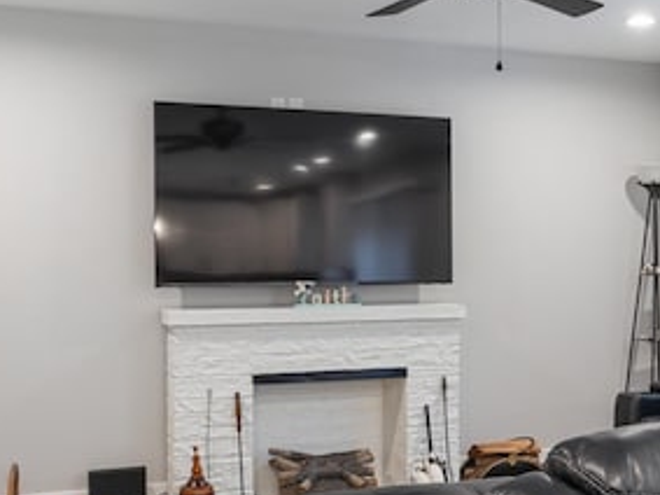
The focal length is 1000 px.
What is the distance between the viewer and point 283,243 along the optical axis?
18.8 feet

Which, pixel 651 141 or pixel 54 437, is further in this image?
pixel 651 141

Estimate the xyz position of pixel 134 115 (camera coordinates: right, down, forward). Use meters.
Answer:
(-1.04, -0.70, 5.62)

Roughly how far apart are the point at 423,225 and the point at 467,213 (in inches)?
14.8

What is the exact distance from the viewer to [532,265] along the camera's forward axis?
6.32 m

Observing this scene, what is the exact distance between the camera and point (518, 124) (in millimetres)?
6311

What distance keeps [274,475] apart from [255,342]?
0.79m

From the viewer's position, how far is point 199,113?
5599mm

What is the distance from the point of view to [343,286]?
232 inches

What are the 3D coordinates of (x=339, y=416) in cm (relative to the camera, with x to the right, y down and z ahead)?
(6, 99, 585)

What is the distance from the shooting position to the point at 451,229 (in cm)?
610

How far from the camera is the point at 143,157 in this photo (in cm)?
562

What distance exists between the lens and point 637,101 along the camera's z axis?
6568 millimetres

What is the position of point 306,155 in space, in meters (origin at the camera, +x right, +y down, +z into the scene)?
(-0.12, -0.52, 5.79)

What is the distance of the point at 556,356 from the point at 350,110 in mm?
2040

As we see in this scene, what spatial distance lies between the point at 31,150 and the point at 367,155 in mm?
1811

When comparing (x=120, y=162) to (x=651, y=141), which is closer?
(x=120, y=162)

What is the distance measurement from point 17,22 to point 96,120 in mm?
607

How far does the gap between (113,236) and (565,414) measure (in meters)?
3.01

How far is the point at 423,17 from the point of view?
551 centimetres
